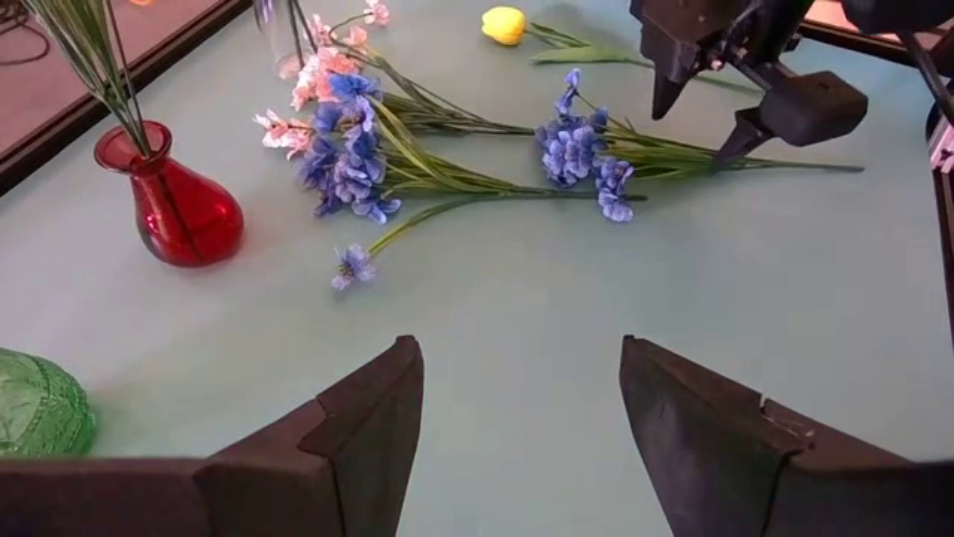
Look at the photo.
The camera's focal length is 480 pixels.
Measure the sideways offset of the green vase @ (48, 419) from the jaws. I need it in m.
0.239 m left
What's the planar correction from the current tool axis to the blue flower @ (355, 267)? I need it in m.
0.100 m left / 0.058 m down
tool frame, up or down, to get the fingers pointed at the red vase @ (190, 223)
down
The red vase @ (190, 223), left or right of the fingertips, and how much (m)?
0.213 m left
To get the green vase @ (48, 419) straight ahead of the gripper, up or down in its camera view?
down
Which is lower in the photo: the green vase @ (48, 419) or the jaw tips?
the green vase @ (48, 419)
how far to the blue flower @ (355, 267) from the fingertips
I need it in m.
0.255 m
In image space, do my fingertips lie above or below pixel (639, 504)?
above
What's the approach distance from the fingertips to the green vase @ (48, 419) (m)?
0.114 m
